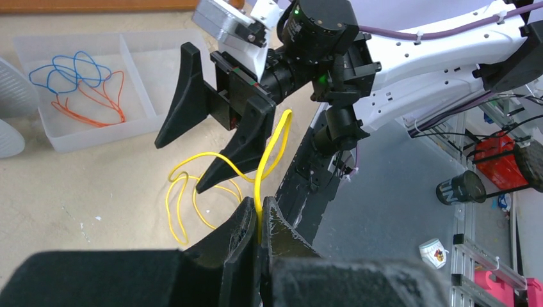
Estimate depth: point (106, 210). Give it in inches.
16.3 in
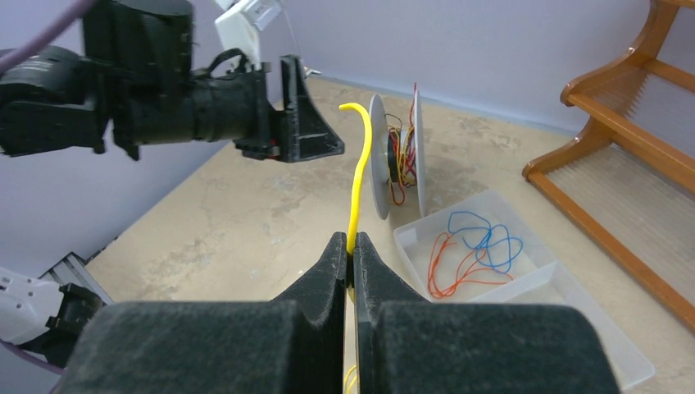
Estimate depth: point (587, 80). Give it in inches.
19.1 in
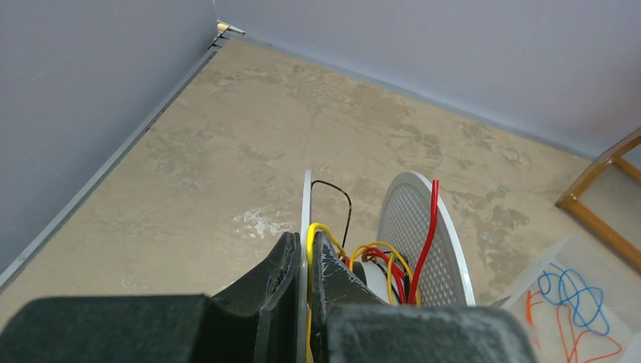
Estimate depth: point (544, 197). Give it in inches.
20.9 in
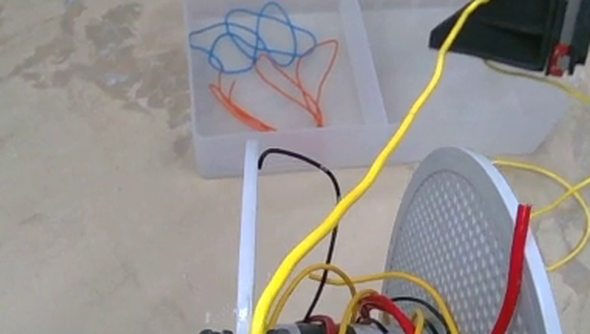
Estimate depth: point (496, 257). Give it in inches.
6.4 in
